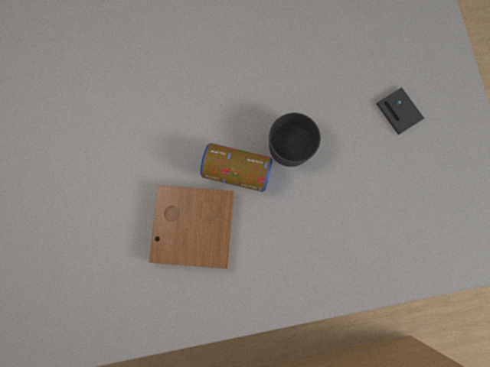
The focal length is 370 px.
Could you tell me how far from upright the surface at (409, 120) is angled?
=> About 90 deg
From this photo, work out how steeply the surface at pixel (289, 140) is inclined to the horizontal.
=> About 0 deg
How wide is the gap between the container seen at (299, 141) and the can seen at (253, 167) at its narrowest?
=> About 6 mm
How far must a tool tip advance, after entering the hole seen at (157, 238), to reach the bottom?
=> About 18 mm
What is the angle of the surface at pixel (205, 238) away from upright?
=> About 90 deg
